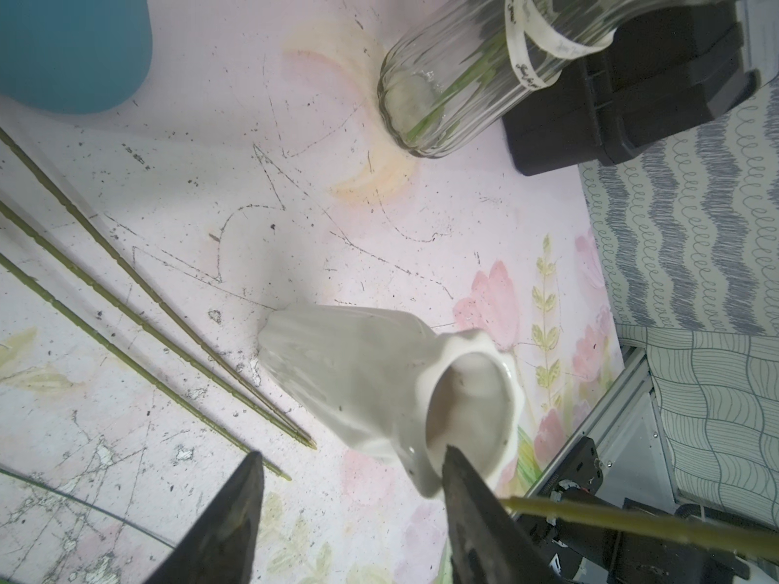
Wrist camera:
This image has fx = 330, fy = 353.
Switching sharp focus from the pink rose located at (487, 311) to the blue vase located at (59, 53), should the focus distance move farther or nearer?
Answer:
Nearer
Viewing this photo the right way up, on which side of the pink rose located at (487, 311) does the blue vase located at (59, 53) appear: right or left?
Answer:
Left
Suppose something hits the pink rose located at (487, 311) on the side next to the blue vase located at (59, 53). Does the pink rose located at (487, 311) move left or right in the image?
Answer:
Right
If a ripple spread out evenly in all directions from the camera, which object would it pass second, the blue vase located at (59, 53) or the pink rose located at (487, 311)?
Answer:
The pink rose
